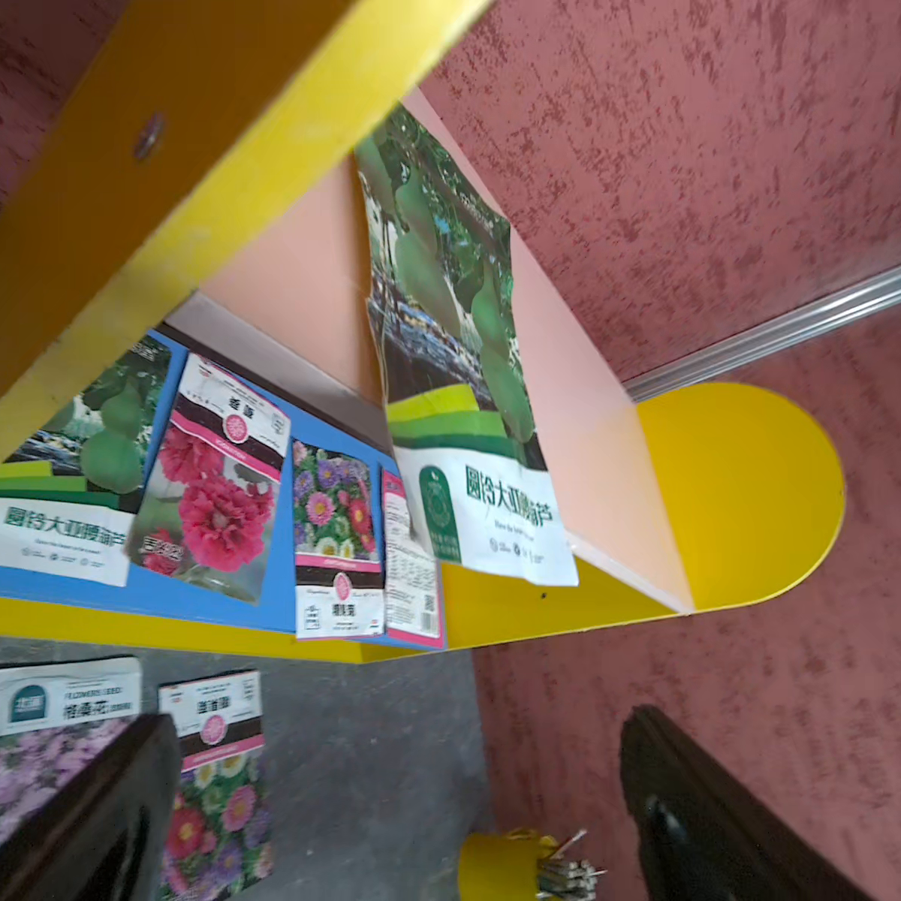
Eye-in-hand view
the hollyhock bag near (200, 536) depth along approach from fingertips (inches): 9.5
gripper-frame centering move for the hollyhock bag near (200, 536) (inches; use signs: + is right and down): [-5.7, 5.3]
